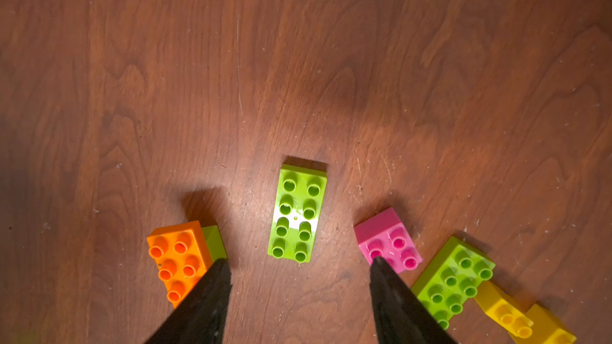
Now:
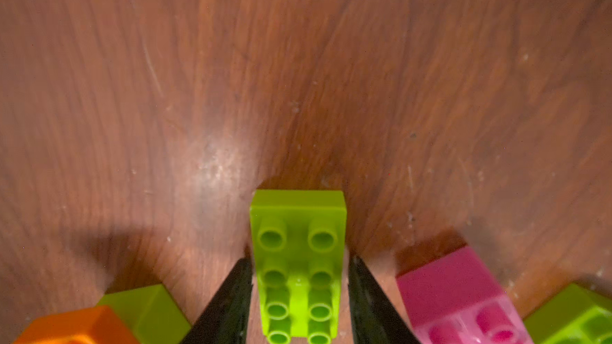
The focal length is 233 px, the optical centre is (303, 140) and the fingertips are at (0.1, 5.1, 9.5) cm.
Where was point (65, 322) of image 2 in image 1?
[178, 226]
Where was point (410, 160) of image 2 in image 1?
[358, 155]
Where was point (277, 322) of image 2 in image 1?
[280, 240]
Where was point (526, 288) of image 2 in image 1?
[428, 238]
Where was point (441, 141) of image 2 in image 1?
[372, 146]
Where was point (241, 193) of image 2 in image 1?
[272, 168]
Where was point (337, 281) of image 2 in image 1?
[316, 217]
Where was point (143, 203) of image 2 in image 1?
[218, 171]
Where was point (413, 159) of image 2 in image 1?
[359, 154]
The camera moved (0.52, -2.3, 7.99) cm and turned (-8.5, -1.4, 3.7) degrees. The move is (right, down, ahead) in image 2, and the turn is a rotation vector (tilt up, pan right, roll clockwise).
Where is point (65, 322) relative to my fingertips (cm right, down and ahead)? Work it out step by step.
Match in image 1: (178, 226)
Lens distortion: small
Without the rotation = (178, 226) rotated by (8.5, 1.4, -3.7) degrees = (195, 195)
Disparity in x = 195 - 65 = 130 px
Pixels from centre = 195 - 303 = -108 px
Depth = (focal length * move right - pixels from centre * move ahead) / disparity = (233 * 0.52 - (-108) * 7.99) / 130 = (121.16 - (-862.92)) / 130 = 984.08 / 130 = 7.6 cm
Right of the camera ~ -7.8 cm
Down from the camera ~ 5.6 cm
Offset = (right, down, depth) - fingertips = (-7.8, 5.6, 7.6) - (0.1, 5.1, 9.5) = (-7.9, 0.5, -1.9) cm
Between the fingers? no
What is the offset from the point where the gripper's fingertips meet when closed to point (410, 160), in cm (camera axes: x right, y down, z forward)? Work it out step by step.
Match in image 1: (358, 155)
Lens distortion: small
Without the rotation = (358, 155) rotated by (8.5, 1.4, -3.7) degrees = (364, 117)
Disparity in x = 364 - 410 = -46 px
Pixels from centre = 364 - 303 = 61 px
Depth = (focal length * move right - pixels from centre * move ahead) / disparity = (233 * 0.52 - 61 * 7.99) / (-46) = (121.16 - 487.39) / (-46) = -366.23 / (-46) = 8.0 cm
Right of the camera = (x - centre x) * depth / focal length = (410 - 303) * 8.0 / 233 = 3.7 cm
Down from the camera = (y - centre y) * depth / focal length = (160 - 140) * 8.0 / 233 = 0.7 cm
Offset = (right, down, depth) - fingertips = (3.7, 0.7, 8.0) - (0.1, 5.1, 9.5) = (3.6, -4.4, -1.5) cm
Between the fingers? no
